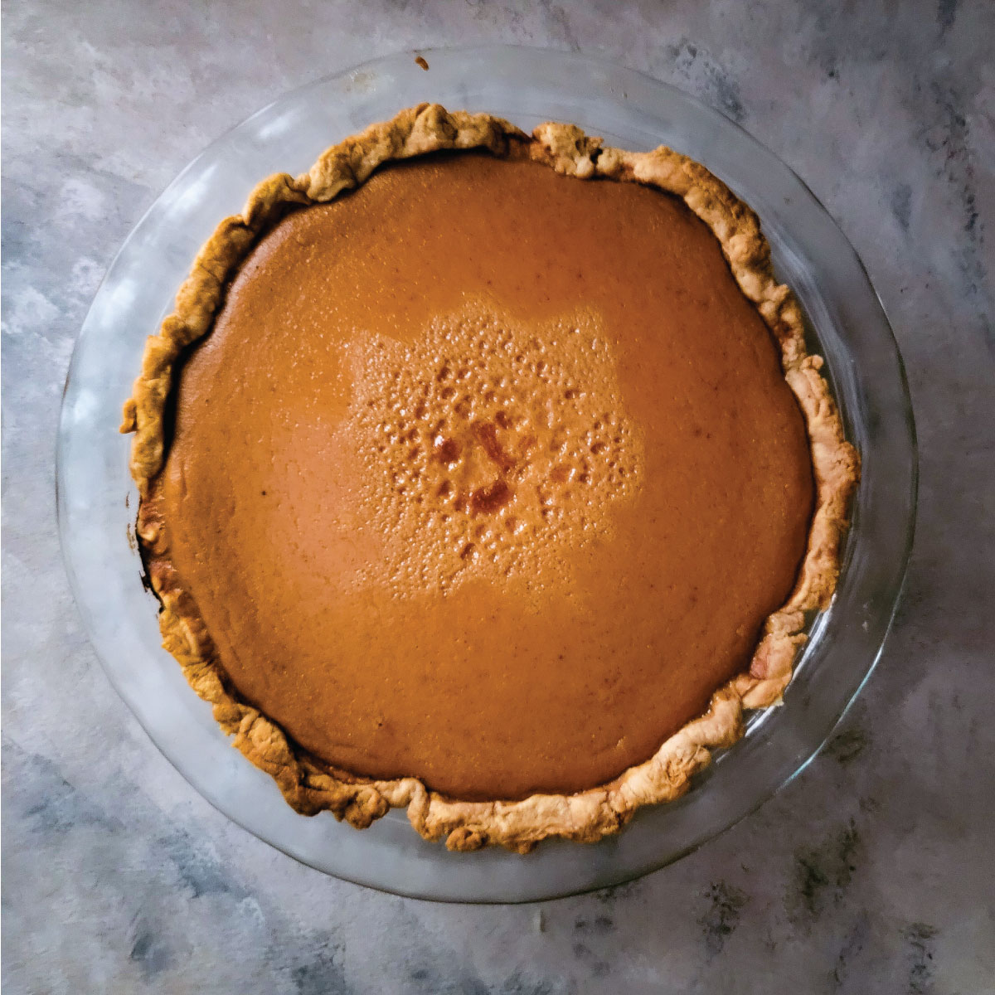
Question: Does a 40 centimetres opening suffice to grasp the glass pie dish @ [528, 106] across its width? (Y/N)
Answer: Y

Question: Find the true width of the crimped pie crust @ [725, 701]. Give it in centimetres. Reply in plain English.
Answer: roughly 22.3 centimetres

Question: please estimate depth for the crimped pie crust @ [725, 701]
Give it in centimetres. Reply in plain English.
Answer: It's 31.7 centimetres away.

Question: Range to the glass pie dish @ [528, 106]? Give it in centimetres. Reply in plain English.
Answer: That's 34.3 centimetres.

